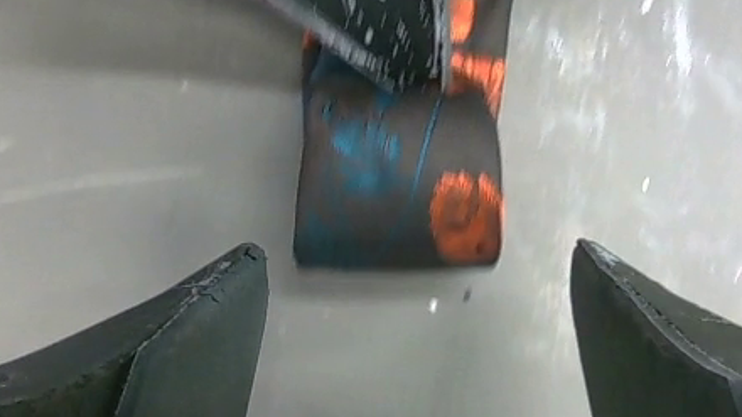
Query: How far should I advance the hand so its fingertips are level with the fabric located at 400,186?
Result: ~28 millimeters
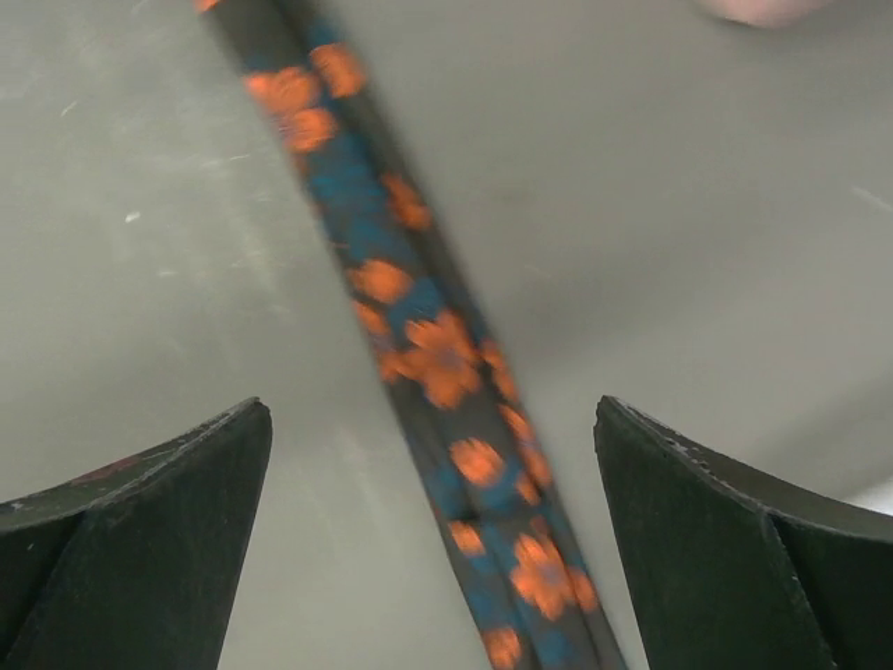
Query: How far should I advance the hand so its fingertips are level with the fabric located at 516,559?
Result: ~15 millimeters
